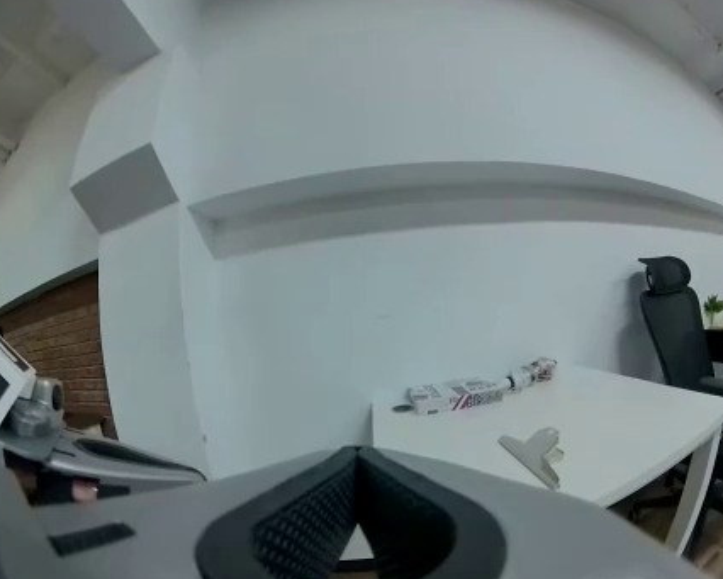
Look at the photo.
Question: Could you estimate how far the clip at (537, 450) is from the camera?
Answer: Roughly 36.2 cm from the viewpoint.

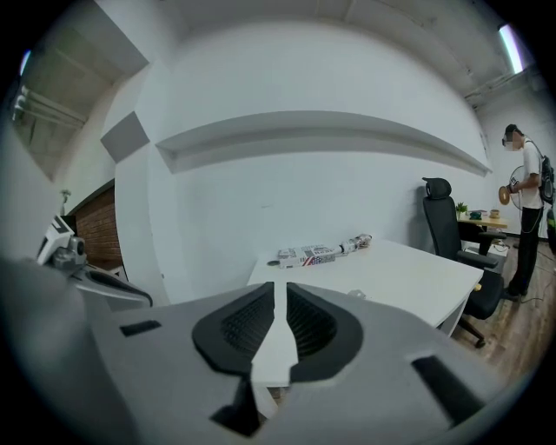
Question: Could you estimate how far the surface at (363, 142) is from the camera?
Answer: Roughly 70.5 cm from the viewpoint.

